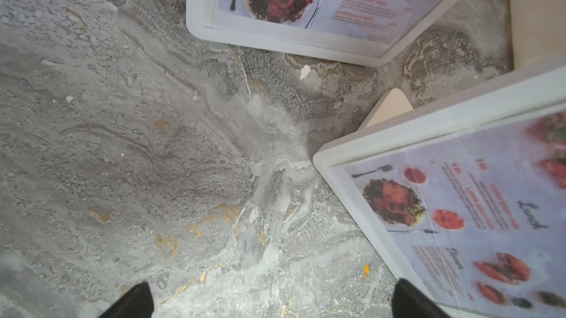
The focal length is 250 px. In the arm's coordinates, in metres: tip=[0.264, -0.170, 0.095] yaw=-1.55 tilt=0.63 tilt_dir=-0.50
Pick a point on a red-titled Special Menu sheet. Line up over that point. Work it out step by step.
Red-titled Special Menu sheet: pixel (500, 204)
Where the gripper would land: (231, 237)
Offset right in the picture ≈ 0.116 m
Offset up in the picture ≈ 0.027 m
Picture right, in the arm's axes = (cos(yaw), sin(yaw)) = (cos(-1.55), sin(-1.55)) = (0.021, -1.000)
Picture up, in the arm's axes = (-sin(yaw), cos(yaw)) = (1.000, 0.021)
Move = offset right × picture right + offset up × picture up = 0.116 × (0.021, -1.000) + 0.027 × (1.000, 0.021) = (0.029, -0.115) m
Goal = tip + move = (0.264, -0.170) + (0.029, -0.115) = (0.293, -0.285) m
Distance to move = √(0.029² + (-0.115)²) = 0.119 m
Lined up before moving (within 0.02 m)? 0.119 ≥ 0.02, so no
